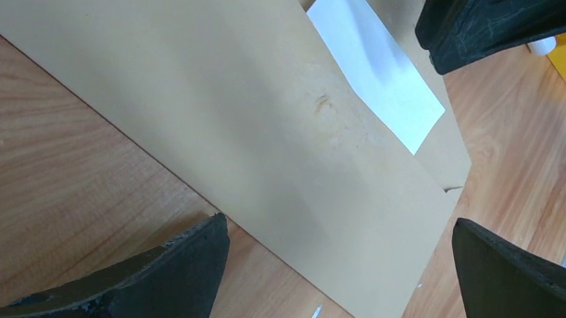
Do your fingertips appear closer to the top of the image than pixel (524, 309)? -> Yes.
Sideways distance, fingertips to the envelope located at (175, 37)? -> Left: 58 millimeters.
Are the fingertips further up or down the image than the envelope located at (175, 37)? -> Down.
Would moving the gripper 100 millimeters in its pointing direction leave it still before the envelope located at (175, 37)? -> No.
